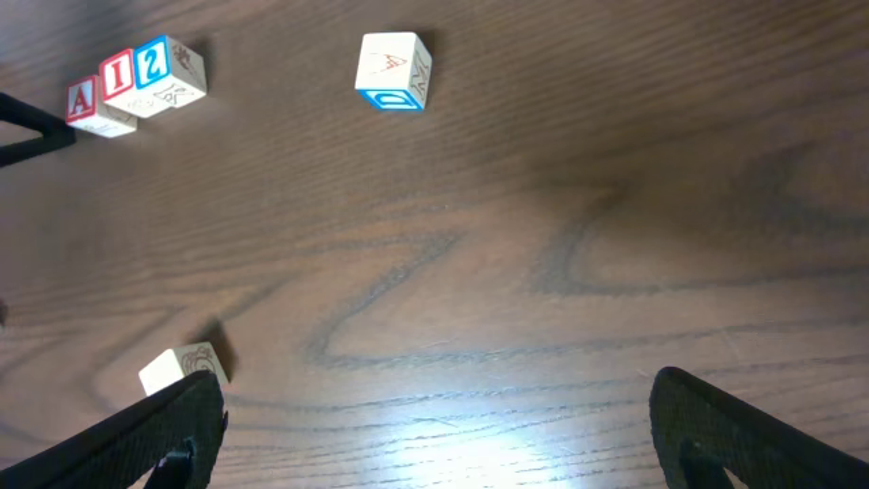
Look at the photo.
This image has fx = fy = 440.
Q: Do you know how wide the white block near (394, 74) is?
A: About 3.9 cm.
